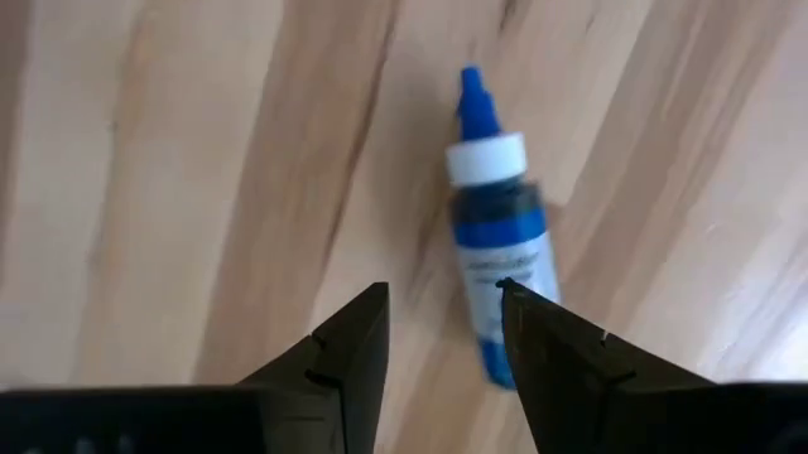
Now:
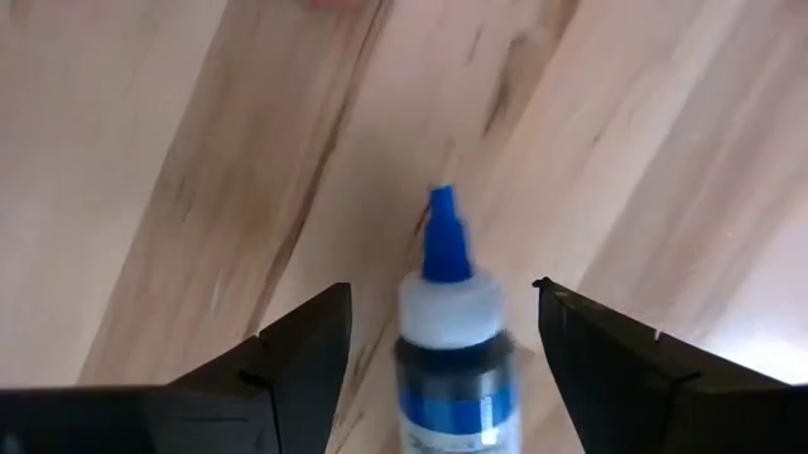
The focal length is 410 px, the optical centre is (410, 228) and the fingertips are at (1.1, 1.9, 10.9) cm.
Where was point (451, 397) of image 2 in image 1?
[493, 219]
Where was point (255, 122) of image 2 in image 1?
[324, 54]
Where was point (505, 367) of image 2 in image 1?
[535, 198]
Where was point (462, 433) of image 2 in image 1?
[505, 245]
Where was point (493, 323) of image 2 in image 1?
[521, 160]
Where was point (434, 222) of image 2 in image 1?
[466, 94]
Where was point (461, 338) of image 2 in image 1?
[497, 173]
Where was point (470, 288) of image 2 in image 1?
[500, 138]
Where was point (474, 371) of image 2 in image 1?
[509, 195]
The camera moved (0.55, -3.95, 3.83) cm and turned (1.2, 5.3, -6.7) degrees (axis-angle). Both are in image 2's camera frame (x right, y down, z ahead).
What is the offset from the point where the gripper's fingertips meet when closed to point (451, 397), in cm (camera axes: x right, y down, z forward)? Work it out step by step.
Same point in image 1: (493, 219)
Lens distortion: small
With the camera's turn undone = (493, 219) rotated by (-1.2, -5.3, 6.7) degrees = (454, 235)
Disparity in y = 235 - 397 = -162 px
Pixels from centre = 235 - 228 = 7 px
Depth = (focal length * move down - pixels from centre * move ahead) / disparity = (410 * (-3.95) - 7 * 3.83) / (-162) = (-1619.5 - 26.81) / (-162) = -1646.31 / (-162) = 10.2 cm
Right of the camera = (x - centre x) * depth / focal length = (451 - 410) * 10.2 / 410 = 1.0 cm
Down from the camera = (y - centre y) * depth / focal length = (397 - 228) * 10.2 / 410 = 4.2 cm
From the fingertips = (right, down, depth) - fingertips = (1.0, 4.2, 10.2) - (1.1, 1.9, 10.9) = (-0.1, 2.3, -0.7) cm
Between the fingers? no
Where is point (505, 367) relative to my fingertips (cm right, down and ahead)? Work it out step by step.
Same point in image 1: (535, 198)
Lens distortion: small
With the camera's turn undone = (535, 198) rotated by (-1.2, -5.3, 6.7) degrees = (497, 219)
Disparity in y = 219 - 367 = -148 px
Pixels from centre = 219 - 228 = -9 px
Depth = (focal length * move down - pixels from centre * move ahead) / disparity = (410 * (-3.95) - (-9) * 3.83) / (-148) = (-1619.5 - (-34.47)) / (-148) = -1585.03 / (-148) = 10.7 cm
Right of the camera = (x - centre x) * depth / focal length = (505 - 410) * 10.7 / 410 = 2.5 cm
Down from the camera = (y - centre y) * depth / focal length = (367 - 228) * 10.7 / 410 = 3.6 cm
From the fingertips = (right, down, depth) - fingertips = (2.5, 3.6, 10.7) - (1.1, 1.9, 10.9) = (1.4, 1.7, -0.2) cm
Between the fingers? maybe
